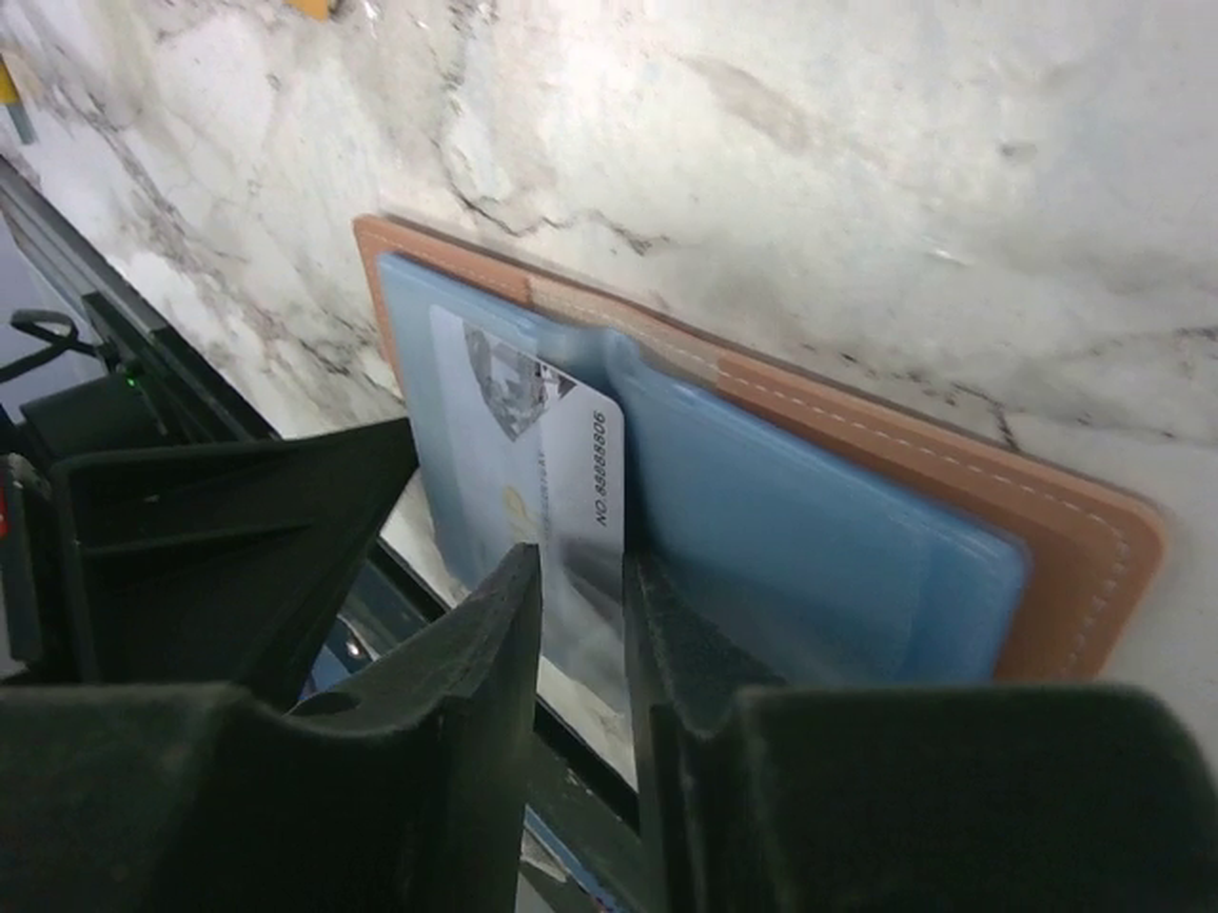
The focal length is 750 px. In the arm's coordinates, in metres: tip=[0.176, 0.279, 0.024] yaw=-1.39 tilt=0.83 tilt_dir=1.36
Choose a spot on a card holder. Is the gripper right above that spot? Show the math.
Card holder: at (1093, 541)
Spot straight below the gripper: (584, 558)
Gap right in the image ≈ 0.077 m
Gap up in the image ≈ 0.044 m
Image right, in the arm's axes = (cos(yaw), sin(yaw)) = (cos(-1.39), sin(-1.39)) = (0.180, -0.984)
Image up, in the arm's axes = (-sin(yaw), cos(yaw)) = (0.984, 0.180)
Move = gap right × image right + gap up × image up = 0.077 × (0.180, -0.984) + 0.044 × (0.984, 0.180) = (0.057, -0.068) m
Goal = tip + move = (0.176, 0.279) + (0.057, -0.068) = (0.233, 0.211) m
Length of the move = √(0.057² + (-0.068)²) = 0.089 m
Lined up (within 0.02 m)? 0.089 ≥ 0.02, so no
